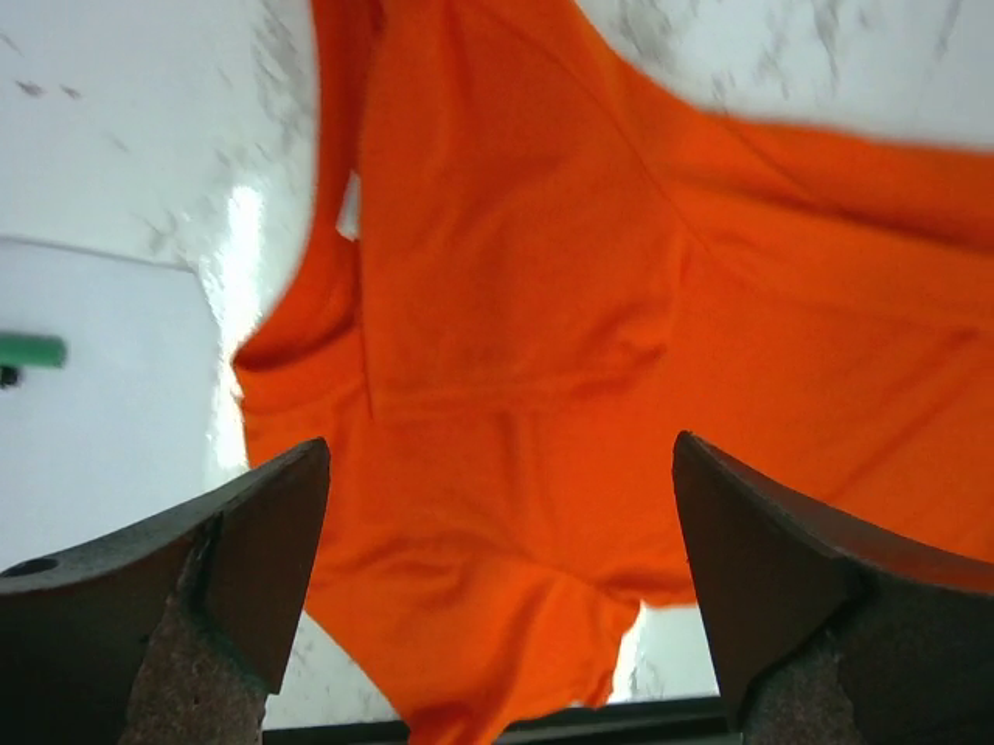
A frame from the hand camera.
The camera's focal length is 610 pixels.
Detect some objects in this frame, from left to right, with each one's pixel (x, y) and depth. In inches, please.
green marker: [16, 349]; 9.8 in
white board: [95, 446]; 10.9 in
orange cloth: [531, 266]; 11.4 in

